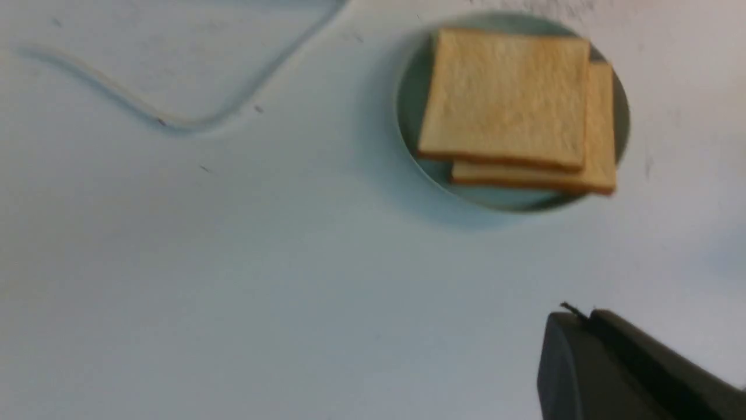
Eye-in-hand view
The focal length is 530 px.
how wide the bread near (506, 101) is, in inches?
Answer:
That'd be about 4.2 inches.
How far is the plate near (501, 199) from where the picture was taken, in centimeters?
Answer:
The plate near (501, 199) sits about 37.1 centimeters away.
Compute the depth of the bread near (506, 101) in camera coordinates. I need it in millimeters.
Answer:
It's 369 millimeters away.
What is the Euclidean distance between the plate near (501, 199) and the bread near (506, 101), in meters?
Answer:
The distance is about 0.069 meters.
